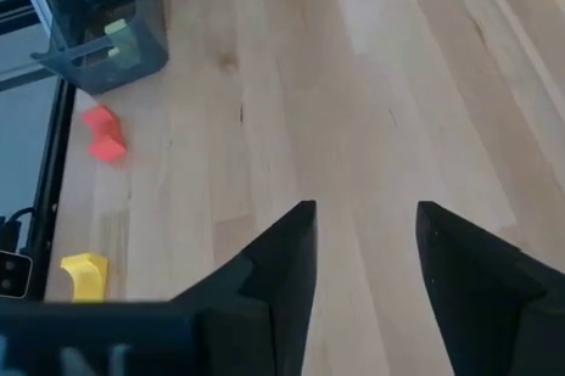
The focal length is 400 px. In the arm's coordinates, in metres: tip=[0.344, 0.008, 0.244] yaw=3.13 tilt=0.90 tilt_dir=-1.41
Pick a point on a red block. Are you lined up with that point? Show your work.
Red block: at (106, 149)
Going straight down, the gripper lands at: (405, 332)
Error right in the image ≈ -0.316 m
Error up in the image ≈ 0.194 m
Image right, in the arm's axes = (cos(yaw), sin(yaw)) = (cos(3.13), sin(3.13)) = (-1.000, 0.012)
Image up, in the arm's axes = (-sin(yaw), cos(yaw)) = (-0.012, -1.000)
Move = error right × image right + error up × image up = -0.316 × (-1.000, 0.012) + 0.194 × (-0.012, -1.000) = (0.314, -0.198) m
Target = tip + move = (0.344, 0.008) + (0.314, -0.198) = (0.658, -0.190) m
Distance to move = √(0.314² + (-0.198)²) = 0.371 m
Lined up (within 0.02 m)? 0.371 ≥ 0.02, so no
